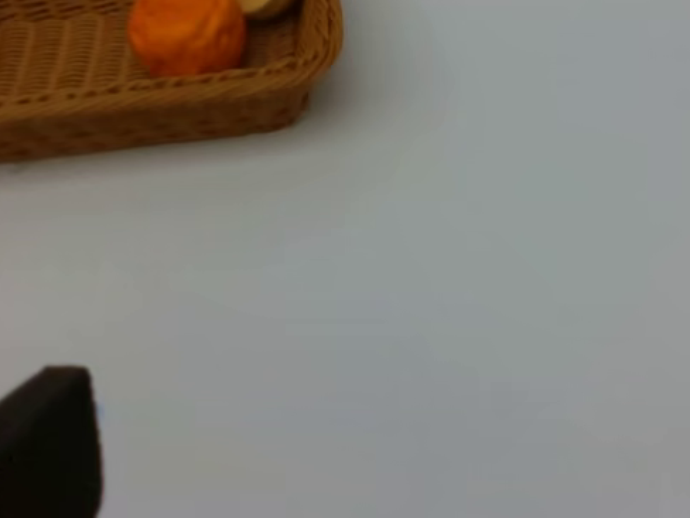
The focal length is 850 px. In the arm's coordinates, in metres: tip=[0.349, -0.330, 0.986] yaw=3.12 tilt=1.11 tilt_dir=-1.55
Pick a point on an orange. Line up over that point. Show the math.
Orange: at (185, 23)
Going straight down, the gripper lands: below the picture
Gap right in the picture ~ -0.139 m
Gap up in the picture ~ 0.367 m
Picture right, in the arm's axes = (cos(yaw), sin(yaw)) = (cos(3.12), sin(3.12)) = (-1.000, 0.022)
Picture up, in the arm's axes = (-sin(yaw), cos(yaw)) = (-0.022, -1.000)
Move = gap right * picture right + gap up * picture up = -0.139 * (-1.000, 0.022) + 0.367 * (-0.022, -1.000) = (0.131, -0.370) m
Goal = tip + move = (0.349, -0.330) + (0.131, -0.370) = (0.480, -0.700) m
Distance to move = sqrt(0.131**2 + (-0.370)**2) = 0.393 m
Lined up before moving (within 0.02 m)? 0.393 >= 0.02, so no
